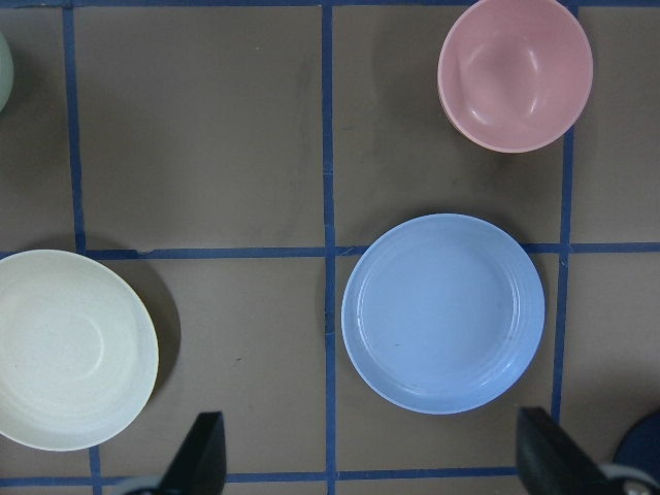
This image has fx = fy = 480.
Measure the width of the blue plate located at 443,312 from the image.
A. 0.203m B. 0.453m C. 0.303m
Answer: A.
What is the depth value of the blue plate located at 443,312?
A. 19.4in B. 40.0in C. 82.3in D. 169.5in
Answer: A.
